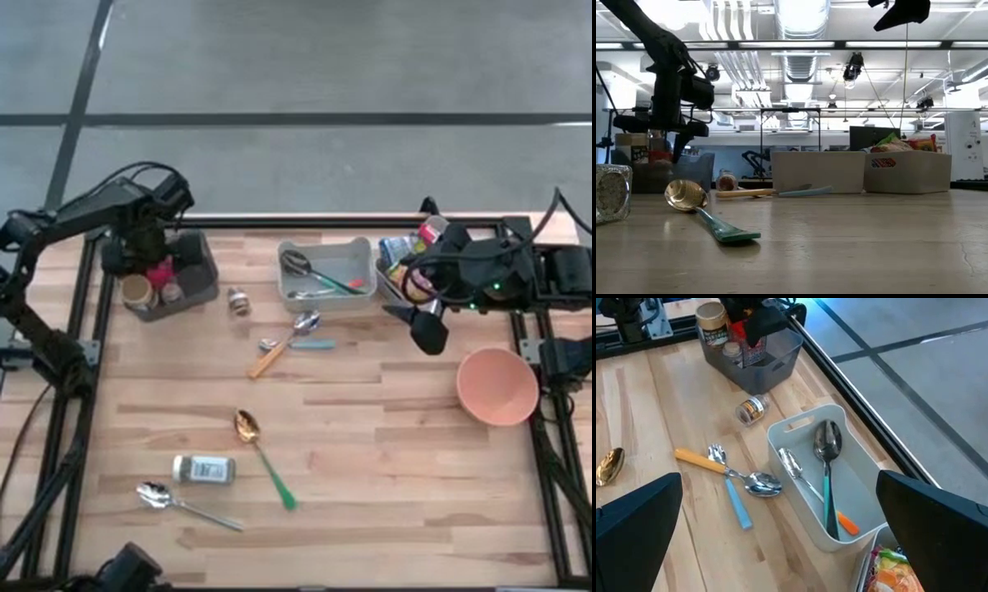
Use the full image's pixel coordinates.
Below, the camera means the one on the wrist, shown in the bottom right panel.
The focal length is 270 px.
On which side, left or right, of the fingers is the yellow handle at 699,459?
left
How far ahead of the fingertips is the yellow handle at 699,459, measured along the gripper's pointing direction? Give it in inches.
about 12.3 inches
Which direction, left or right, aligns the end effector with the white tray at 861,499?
right
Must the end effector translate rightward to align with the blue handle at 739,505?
no
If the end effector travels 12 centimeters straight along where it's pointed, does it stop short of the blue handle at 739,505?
yes
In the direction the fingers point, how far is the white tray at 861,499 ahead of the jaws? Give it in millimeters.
about 271 millimeters
